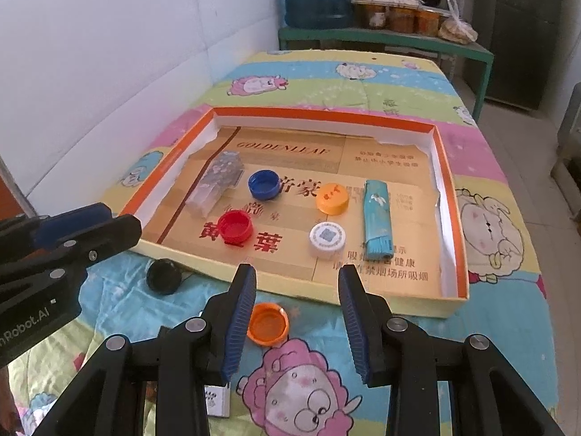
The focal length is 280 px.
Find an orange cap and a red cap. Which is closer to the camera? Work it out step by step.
Orange cap: at (268, 323), depth ≈ 18.0 cm
Red cap: at (236, 228), depth ≈ 24.3 cm
Depths: 18.0 < 24.3
Closer: orange cap
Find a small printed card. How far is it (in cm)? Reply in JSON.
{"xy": [217, 398], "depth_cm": 13.6}
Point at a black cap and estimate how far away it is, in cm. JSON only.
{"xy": [164, 276], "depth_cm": 20.2}
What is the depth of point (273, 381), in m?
0.15
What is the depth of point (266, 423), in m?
0.13
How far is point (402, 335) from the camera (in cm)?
7.1
